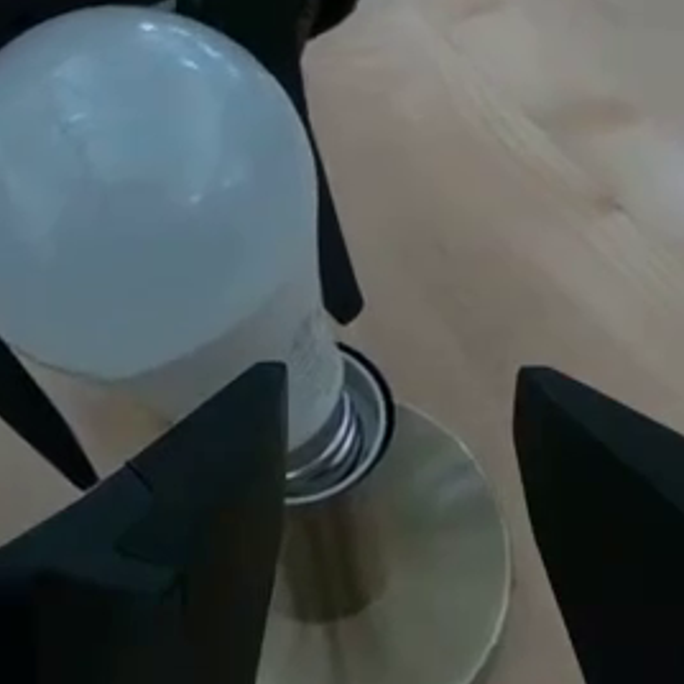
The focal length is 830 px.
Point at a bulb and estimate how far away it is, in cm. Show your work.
Position in the image: (126, 169)
Endpoints: (91, 378), (237, 44)
Span in the image = √((237 − 91)² + (378 − 44)²) = 365 px
Actual span ≈ 4.7 cm
Depth = focal length × actual span / span in the image = 830 × 4.7 / 365 = 10.7 cm
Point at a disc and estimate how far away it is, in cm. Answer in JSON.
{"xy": [404, 654], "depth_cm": 20.9}
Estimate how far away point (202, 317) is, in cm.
10.3
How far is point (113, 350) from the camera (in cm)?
10.3
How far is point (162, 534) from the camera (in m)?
0.063
